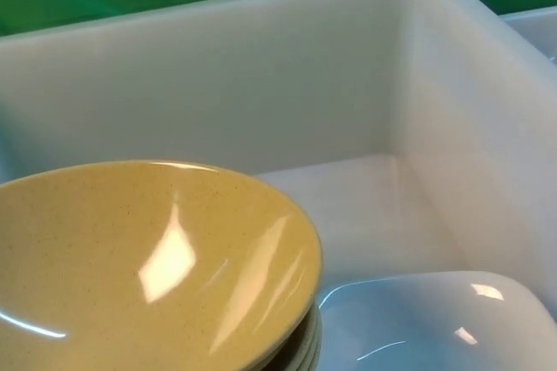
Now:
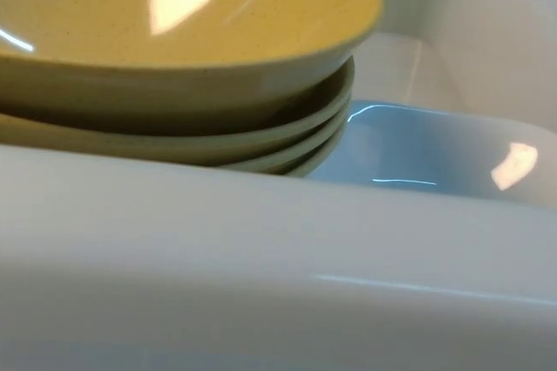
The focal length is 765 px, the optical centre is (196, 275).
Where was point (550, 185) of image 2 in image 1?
[512, 322]
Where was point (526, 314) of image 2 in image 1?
out of view
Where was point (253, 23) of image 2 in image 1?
[232, 254]
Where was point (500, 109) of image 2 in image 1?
[470, 223]
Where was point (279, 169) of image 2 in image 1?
out of view
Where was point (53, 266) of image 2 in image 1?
out of view
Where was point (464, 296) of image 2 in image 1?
out of view
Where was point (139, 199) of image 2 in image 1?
out of view
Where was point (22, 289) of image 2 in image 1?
out of view
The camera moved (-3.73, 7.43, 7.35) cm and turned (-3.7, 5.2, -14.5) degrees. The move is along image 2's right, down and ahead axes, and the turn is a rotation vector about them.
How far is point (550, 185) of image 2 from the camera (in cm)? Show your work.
In image 1: (512, 322)
Lens distortion: small
Without the rotation = (512, 322) rotated by (3.7, -5.2, 14.5) degrees = (418, 339)
Parallax in y = 339 - 185 = 154 px
Pixels from centre = 339 - 275 = 64 px
Depth = (focal length × move down - pixels from centre × move ahead) / parallax = (765 × 7.43 - 64 × 7.35) / 154 = (5683.95 - 470.4) / 154 = 5213.55 / 154 = 33.9 cm
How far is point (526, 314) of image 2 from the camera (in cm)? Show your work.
In image 1: out of view, so can't triangulate
Estimated depth ≈ 11.7 cm
